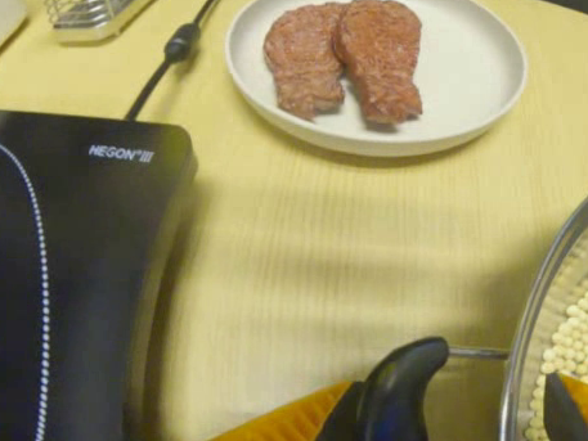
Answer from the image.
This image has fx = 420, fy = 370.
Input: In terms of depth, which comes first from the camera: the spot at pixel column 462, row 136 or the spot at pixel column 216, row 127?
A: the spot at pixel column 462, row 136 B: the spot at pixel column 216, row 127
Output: A
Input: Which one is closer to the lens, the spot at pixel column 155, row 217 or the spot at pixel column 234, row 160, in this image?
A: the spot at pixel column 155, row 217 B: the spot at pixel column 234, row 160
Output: A
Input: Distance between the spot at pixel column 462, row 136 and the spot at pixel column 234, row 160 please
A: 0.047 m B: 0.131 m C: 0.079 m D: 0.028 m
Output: B
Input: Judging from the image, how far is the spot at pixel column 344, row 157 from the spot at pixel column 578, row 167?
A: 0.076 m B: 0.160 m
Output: B
